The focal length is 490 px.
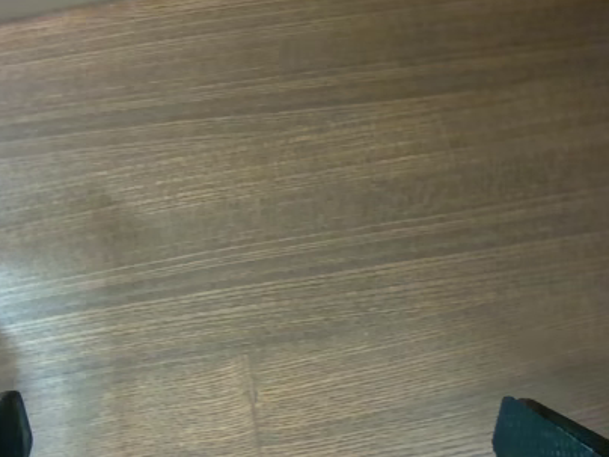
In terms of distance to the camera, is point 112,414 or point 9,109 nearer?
point 112,414

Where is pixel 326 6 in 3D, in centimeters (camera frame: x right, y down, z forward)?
(1.7, -17.6, 39.2)

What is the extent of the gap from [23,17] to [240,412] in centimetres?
34.2

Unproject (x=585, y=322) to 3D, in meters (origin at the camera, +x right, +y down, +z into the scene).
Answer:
(0.184, 0.061, 0.329)

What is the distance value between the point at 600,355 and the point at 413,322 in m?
0.12

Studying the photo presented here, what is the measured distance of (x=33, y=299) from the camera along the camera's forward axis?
1.016ft

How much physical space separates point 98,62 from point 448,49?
26.9 cm

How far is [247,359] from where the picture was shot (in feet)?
1.01

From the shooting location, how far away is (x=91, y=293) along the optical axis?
1.028ft

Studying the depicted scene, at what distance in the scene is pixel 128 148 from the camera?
0.35 meters

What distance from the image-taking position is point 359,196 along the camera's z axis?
345 mm

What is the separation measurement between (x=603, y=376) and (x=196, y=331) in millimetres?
261

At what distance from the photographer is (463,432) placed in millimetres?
303

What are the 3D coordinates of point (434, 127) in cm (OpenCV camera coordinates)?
(9.5, -7.4, 36.5)

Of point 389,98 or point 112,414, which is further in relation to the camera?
point 389,98

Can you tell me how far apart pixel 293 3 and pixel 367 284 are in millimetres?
231

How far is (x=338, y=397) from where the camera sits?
0.999ft

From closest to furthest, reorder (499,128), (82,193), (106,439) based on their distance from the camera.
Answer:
(106,439) → (82,193) → (499,128)

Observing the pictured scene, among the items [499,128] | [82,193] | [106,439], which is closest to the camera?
[106,439]

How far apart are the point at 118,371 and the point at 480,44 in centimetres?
35.6

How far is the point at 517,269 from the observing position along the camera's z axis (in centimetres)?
33.7

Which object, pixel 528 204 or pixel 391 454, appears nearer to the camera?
pixel 391 454

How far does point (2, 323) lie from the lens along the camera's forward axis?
11.95 inches
